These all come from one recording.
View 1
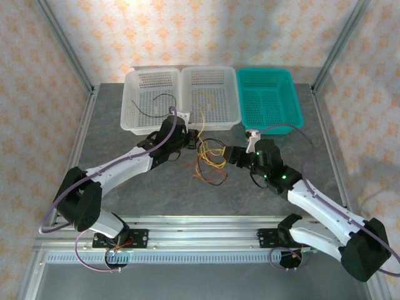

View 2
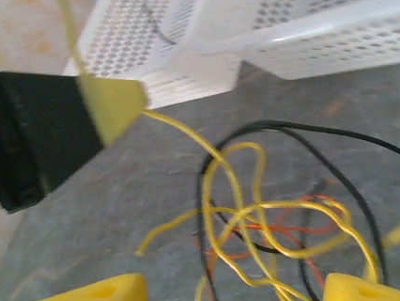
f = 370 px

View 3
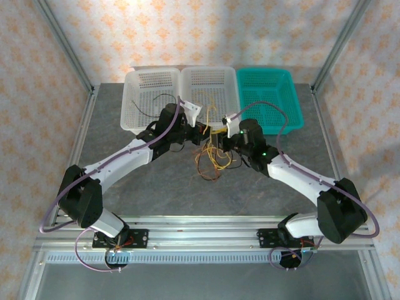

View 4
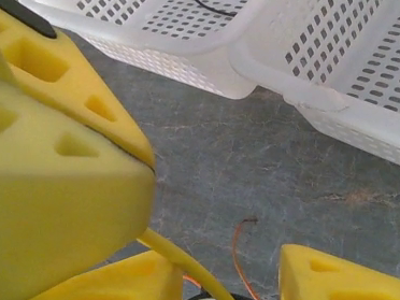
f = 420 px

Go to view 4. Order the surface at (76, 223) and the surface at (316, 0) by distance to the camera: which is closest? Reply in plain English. I'd say the surface at (76, 223).
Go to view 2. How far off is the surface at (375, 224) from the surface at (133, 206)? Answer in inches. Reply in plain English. 11.5 inches
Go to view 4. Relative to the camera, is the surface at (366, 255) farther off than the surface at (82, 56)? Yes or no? yes
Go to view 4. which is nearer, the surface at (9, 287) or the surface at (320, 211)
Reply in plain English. Looks like the surface at (9, 287).
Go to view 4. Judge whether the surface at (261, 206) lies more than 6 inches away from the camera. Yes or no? yes
